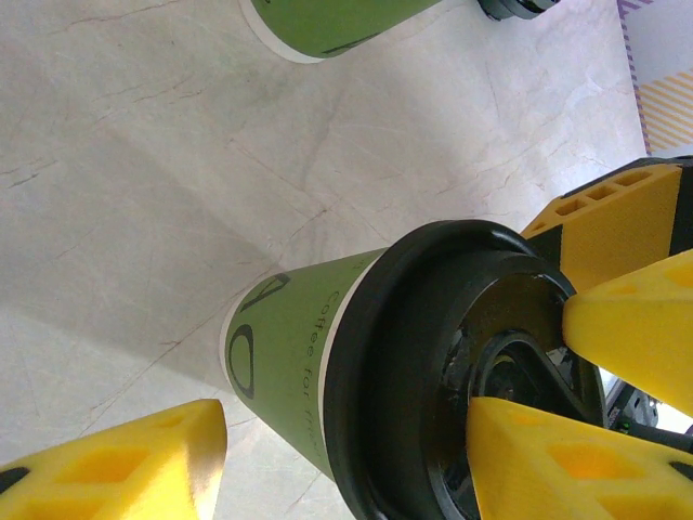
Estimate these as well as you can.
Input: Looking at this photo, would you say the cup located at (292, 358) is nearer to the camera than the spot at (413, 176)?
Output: yes
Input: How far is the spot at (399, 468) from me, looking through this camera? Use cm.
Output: Around 9.4 cm.
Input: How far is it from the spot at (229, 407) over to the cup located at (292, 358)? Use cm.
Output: approx 8.3 cm
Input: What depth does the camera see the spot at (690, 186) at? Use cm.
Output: 14.6 cm, roughly.
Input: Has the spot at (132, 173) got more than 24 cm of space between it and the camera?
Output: no
